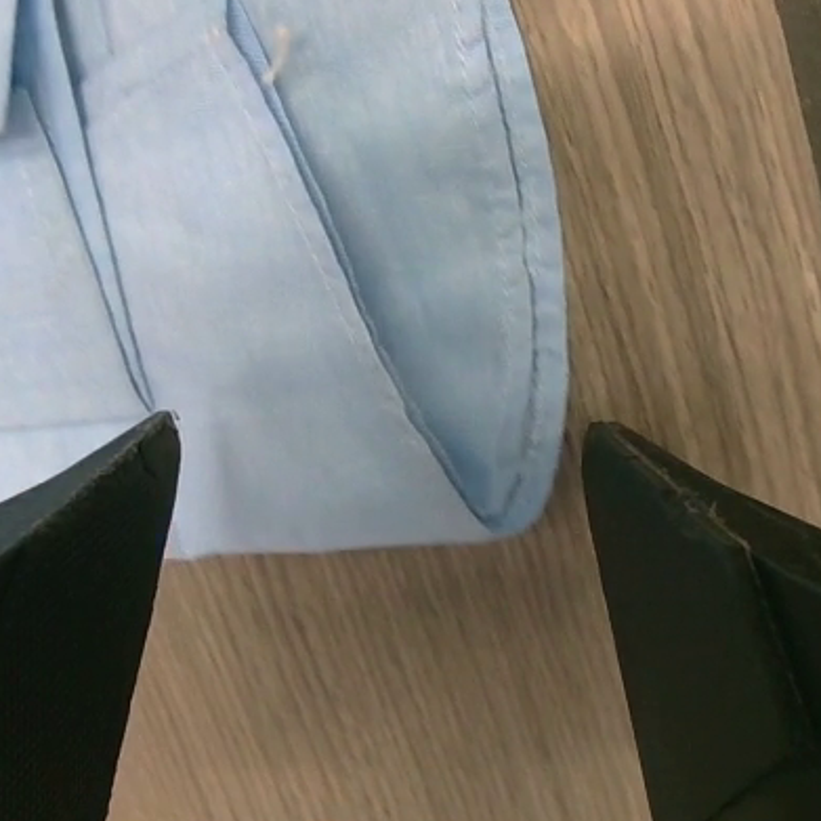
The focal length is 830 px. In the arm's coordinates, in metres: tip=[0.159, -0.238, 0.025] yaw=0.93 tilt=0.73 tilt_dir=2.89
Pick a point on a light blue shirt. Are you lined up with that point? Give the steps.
Light blue shirt: pixel (124, 127)
Going straight down, the gripper lands at: (412, 416)
Offset right in the picture ≈ -0.060 m
Offset up in the picture ≈ 0.056 m
Picture right, in the arm's axes = (cos(yaw), sin(yaw)) = (cos(0.93), sin(0.93)) = (0.598, 0.802)
Picture up, in the arm's axes = (-sin(yaw), cos(yaw)) = (-0.802, 0.598)
Move = offset right × picture right + offset up × picture up = -0.060 × (0.598, 0.802) + 0.056 × (-0.802, 0.598) = (-0.081, -0.015) m
Goal = tip + move = (0.159, -0.238) + (-0.081, -0.015) = (0.078, -0.253) m
Length of the move = √((-0.081)² + (-0.015)²) = 0.082 m
Lined up (within 0.02 m)? 0.082 ≥ 0.02, so no
